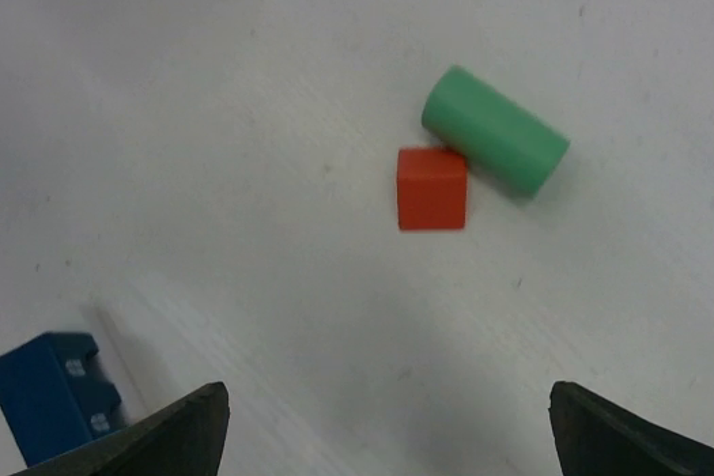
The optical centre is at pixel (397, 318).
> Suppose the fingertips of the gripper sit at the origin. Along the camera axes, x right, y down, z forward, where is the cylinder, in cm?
(4.1, -9.3, 6.6)
